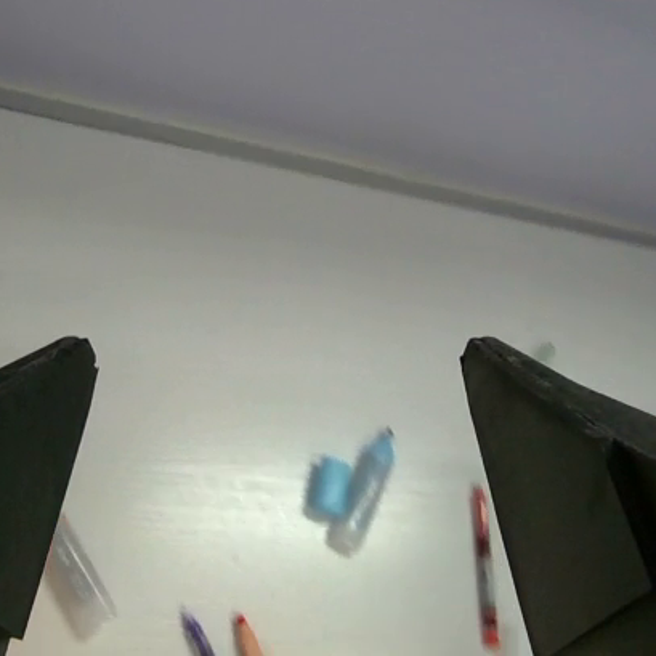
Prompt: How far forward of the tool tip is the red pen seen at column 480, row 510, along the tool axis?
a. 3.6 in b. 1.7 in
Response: a. 3.6 in

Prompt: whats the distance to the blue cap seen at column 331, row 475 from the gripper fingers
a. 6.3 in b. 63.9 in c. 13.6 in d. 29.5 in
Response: c. 13.6 in

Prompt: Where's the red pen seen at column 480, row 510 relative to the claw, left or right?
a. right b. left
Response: a. right

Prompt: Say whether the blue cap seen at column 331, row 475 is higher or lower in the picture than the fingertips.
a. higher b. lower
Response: b. lower

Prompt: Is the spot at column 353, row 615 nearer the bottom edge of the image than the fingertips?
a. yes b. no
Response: a. yes

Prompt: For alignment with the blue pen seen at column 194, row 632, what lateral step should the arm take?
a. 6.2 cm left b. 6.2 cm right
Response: a. 6.2 cm left

